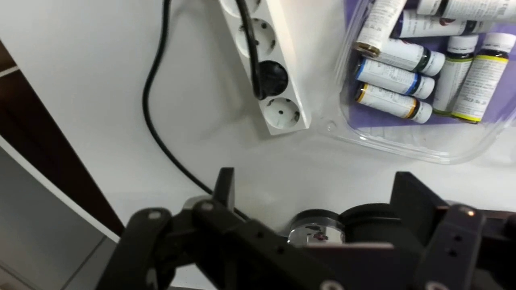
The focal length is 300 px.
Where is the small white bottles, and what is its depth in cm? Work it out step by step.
Pixel: (389, 100)
Edges: (357, 93), (431, 114)
Size in the image = sqrt((431 - 357)^2 + (114 - 93)^2) = 77 px
Physical size: about 7.7 cm
Distance = focal length * physical size / size in the image = 300 * 7.7 / 77 = 30.0 cm
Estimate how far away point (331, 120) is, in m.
0.363
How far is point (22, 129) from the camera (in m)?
0.902
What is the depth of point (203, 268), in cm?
11.3
